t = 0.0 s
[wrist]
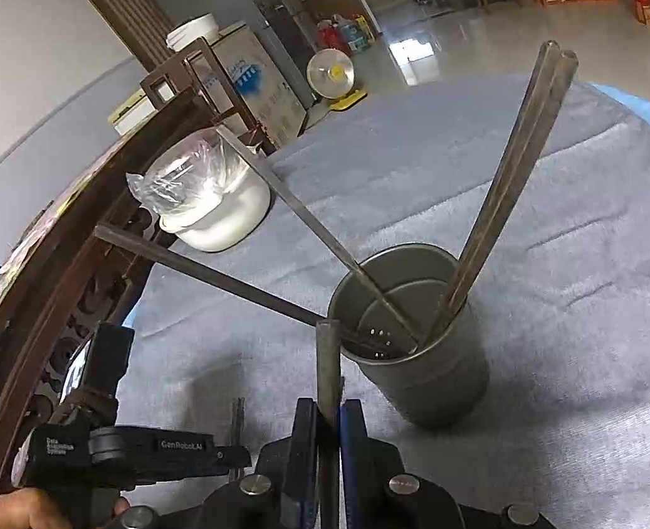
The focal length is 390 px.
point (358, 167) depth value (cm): 52.5
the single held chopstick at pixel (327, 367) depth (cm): 12.4
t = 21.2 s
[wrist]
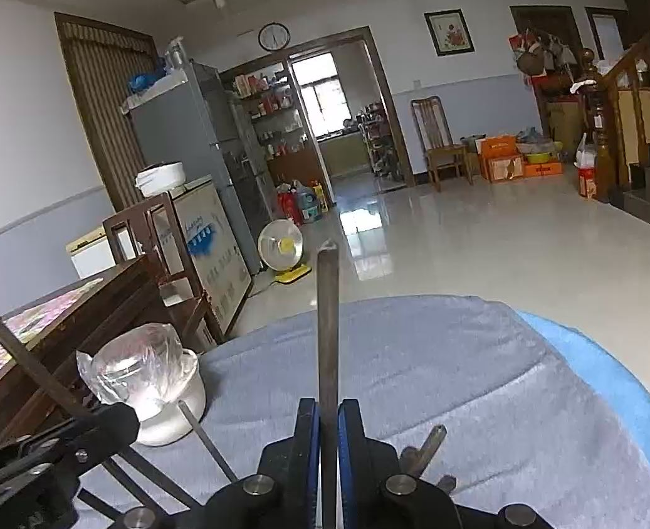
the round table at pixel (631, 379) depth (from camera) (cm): 34.1
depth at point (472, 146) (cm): 399.4
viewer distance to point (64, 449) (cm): 9.7
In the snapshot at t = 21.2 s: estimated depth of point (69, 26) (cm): 195.8
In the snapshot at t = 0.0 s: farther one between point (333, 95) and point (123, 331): point (333, 95)
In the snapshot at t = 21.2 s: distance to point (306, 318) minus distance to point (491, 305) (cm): 17.0
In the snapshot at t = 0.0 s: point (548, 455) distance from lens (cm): 18.1
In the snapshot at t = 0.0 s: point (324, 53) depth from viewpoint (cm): 225.0
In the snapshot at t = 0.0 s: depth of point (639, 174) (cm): 27.5
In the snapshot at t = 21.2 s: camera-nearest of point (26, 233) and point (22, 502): point (22, 502)
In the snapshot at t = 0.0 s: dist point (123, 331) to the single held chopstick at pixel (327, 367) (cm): 17.5
